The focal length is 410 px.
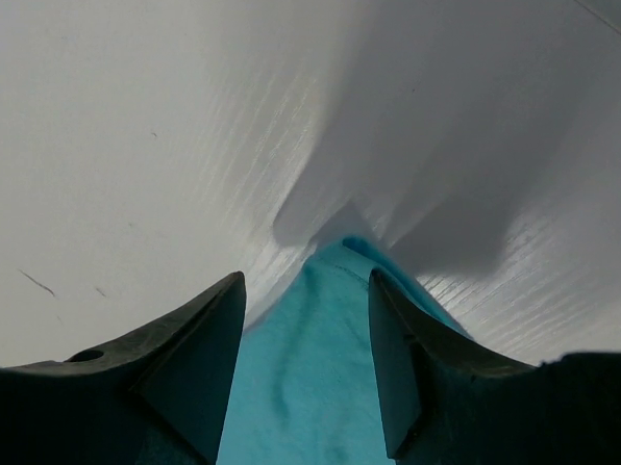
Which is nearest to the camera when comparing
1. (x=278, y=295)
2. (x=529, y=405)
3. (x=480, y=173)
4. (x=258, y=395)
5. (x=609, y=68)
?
(x=529, y=405)

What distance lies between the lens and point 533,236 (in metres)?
0.12

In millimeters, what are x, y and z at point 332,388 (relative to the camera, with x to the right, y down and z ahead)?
(10, 72, 187)

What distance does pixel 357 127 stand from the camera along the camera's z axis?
0.411ft

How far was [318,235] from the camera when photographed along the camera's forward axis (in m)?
0.15

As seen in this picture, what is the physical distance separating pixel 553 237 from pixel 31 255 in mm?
246

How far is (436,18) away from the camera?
0.340 ft

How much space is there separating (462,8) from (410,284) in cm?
8.8

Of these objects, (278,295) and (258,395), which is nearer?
(278,295)

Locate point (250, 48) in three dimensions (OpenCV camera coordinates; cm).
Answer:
(-1.8, -5.6, 12.5)

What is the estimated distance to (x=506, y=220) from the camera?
12.3cm

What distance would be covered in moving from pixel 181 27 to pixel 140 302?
0.14 meters

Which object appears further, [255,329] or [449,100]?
[255,329]

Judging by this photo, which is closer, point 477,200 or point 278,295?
point 477,200

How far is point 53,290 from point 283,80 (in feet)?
0.62

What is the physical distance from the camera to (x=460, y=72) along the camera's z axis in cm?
10.8

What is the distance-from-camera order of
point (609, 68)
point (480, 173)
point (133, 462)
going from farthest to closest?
point (480, 173) → point (609, 68) → point (133, 462)

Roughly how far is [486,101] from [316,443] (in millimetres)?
187

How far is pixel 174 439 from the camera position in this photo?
0.08m

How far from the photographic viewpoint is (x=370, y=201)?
0.14 m

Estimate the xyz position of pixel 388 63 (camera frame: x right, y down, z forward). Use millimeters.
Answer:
(22, -47, 113)

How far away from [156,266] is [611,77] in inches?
7.08

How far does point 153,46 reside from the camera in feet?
0.45
